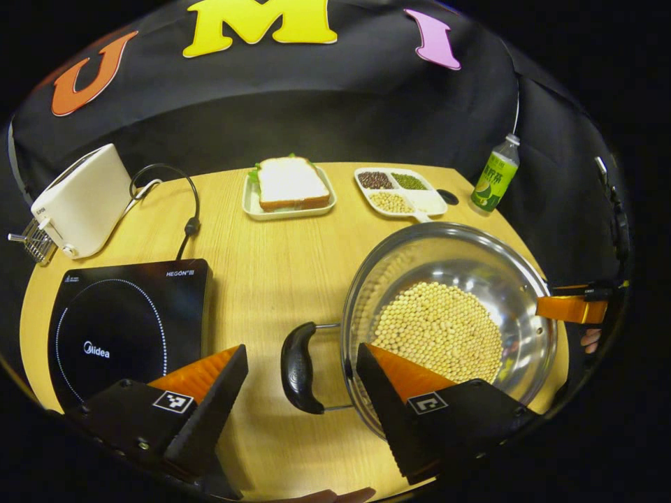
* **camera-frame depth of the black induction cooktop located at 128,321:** 5 inches
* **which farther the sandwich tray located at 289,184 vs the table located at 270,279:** The sandwich tray
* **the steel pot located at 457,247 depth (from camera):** 9 inches
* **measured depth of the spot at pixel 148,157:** 13 inches
